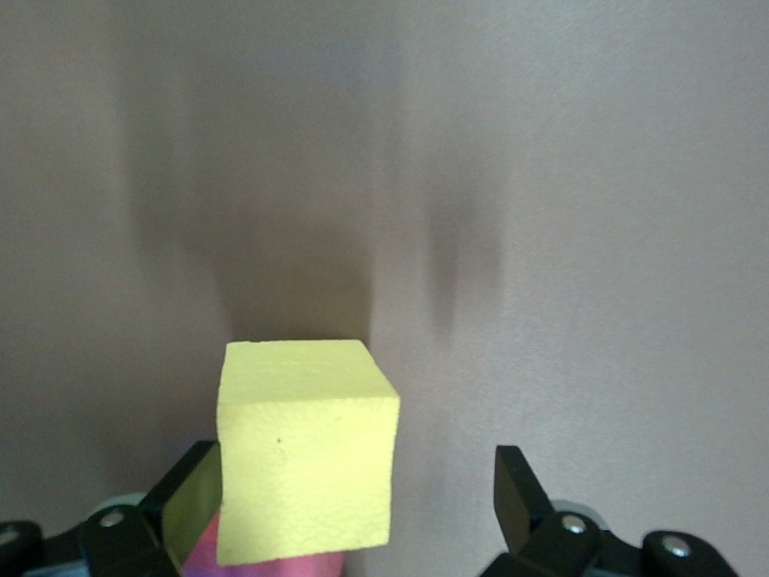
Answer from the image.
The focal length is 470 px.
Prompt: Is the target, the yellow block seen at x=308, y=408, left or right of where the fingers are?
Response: Left.

